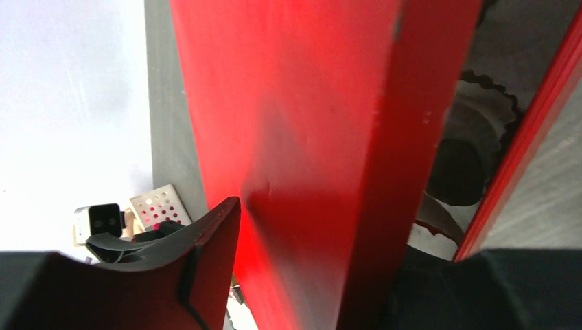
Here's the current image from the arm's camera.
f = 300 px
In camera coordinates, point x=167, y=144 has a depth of 50.4 centimeters.
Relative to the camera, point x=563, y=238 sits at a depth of 13.7 centimeters.
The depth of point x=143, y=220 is 51.8 centimeters.
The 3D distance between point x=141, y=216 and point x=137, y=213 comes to 0.8 centimeters.
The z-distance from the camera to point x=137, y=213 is 51.8 centimeters.
